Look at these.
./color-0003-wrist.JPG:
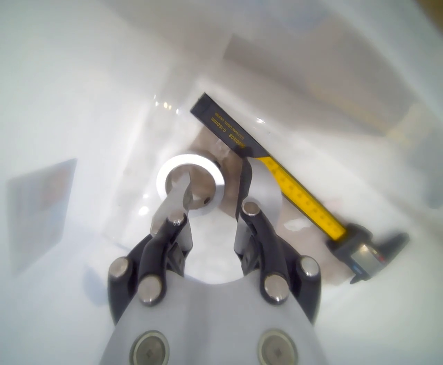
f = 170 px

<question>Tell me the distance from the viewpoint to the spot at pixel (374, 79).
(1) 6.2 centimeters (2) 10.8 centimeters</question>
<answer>2</answer>
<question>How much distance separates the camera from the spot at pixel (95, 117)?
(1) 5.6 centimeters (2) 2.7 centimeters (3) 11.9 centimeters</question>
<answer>3</answer>
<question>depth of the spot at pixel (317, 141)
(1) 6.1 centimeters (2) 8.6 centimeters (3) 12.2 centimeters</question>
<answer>3</answer>
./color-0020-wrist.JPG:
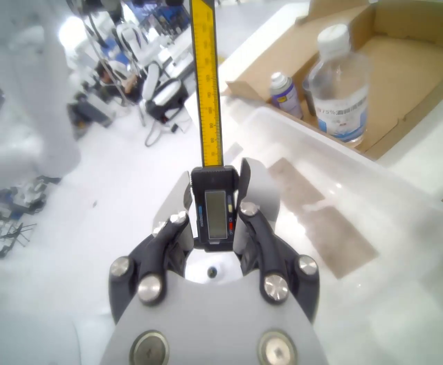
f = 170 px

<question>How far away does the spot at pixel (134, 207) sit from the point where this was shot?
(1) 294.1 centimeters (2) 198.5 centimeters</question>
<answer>2</answer>
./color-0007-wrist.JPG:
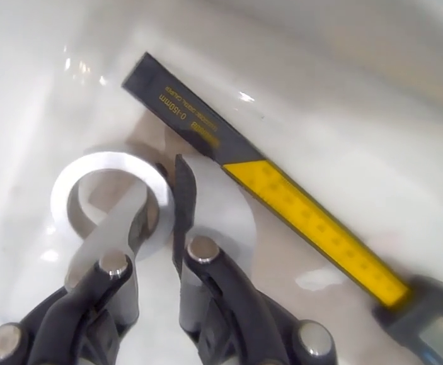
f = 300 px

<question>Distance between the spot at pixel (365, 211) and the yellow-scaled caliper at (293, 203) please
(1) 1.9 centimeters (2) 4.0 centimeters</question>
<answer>2</answer>
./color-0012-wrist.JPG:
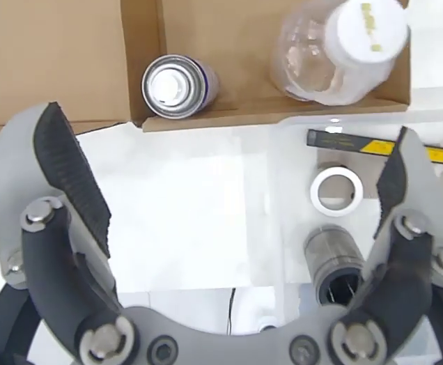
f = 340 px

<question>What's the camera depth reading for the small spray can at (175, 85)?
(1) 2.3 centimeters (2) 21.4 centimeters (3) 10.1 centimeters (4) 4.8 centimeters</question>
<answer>2</answer>
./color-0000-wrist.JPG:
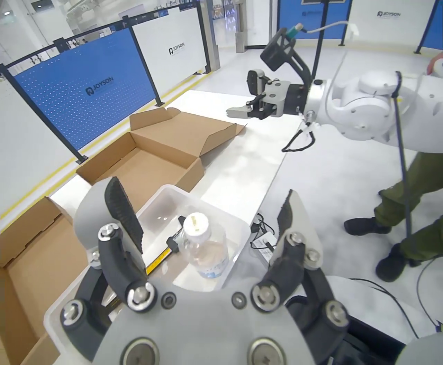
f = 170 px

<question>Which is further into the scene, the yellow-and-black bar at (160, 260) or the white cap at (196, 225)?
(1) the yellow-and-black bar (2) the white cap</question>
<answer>1</answer>
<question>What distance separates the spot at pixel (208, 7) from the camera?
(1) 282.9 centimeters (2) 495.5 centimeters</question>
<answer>1</answer>
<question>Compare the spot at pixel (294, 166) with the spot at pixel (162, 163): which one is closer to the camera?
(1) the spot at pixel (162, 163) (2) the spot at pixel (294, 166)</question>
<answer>1</answer>
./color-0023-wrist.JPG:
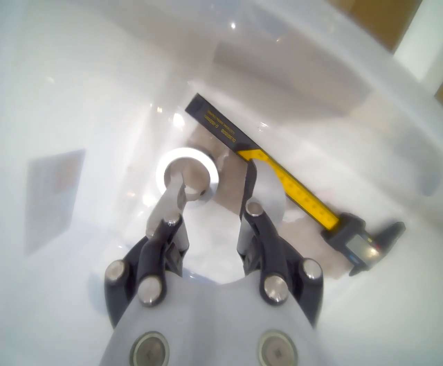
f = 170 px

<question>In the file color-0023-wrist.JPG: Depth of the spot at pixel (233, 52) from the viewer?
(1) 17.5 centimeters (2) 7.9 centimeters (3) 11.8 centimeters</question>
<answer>3</answer>
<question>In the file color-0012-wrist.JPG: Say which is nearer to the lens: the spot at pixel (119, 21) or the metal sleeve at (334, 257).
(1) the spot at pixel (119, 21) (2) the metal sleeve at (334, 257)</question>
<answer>1</answer>
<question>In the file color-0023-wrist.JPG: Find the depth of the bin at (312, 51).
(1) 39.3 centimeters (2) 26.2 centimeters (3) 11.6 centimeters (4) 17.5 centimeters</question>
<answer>3</answer>
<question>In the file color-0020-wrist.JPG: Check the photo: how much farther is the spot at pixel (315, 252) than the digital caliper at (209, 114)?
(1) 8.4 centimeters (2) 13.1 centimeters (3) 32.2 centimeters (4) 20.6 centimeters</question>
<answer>2</answer>
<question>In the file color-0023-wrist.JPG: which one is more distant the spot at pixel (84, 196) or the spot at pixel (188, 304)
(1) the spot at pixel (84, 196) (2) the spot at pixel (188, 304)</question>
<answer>1</answer>
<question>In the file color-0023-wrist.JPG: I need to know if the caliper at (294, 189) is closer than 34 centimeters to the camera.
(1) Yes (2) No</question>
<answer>1</answer>
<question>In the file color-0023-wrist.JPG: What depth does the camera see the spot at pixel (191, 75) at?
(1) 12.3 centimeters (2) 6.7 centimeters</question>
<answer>1</answer>
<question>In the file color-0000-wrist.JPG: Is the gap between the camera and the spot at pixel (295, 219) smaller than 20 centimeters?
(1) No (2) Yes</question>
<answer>2</answer>
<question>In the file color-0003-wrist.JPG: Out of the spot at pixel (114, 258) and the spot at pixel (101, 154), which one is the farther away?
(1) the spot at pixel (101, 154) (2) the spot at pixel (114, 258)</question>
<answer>2</answer>
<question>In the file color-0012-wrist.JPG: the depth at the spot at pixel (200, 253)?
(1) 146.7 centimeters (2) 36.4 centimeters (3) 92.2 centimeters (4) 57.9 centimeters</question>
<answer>2</answer>
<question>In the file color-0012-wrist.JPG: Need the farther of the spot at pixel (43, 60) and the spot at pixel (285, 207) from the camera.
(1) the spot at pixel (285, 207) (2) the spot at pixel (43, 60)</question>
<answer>1</answer>
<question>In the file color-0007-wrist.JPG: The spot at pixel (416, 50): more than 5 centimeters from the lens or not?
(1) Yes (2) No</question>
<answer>1</answer>
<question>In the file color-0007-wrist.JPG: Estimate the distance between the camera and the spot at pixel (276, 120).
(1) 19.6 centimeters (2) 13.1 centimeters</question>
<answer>2</answer>
